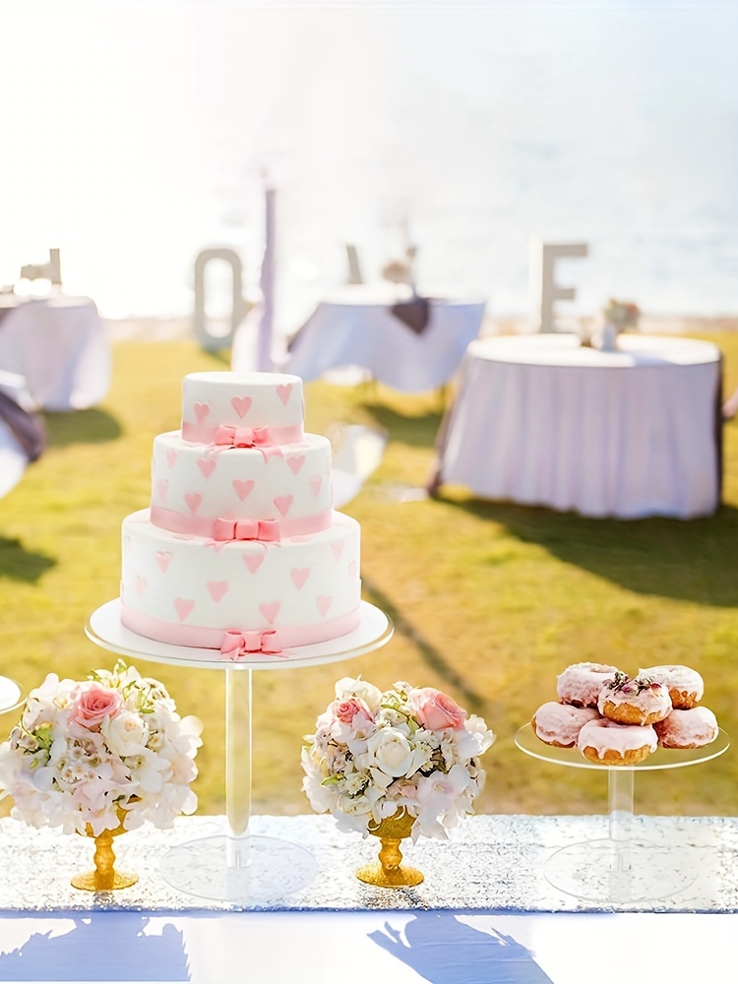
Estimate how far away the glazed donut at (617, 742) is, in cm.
321.5
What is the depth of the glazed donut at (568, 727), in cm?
330.1
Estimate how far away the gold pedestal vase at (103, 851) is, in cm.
337.7
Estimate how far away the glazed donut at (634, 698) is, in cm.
325.0
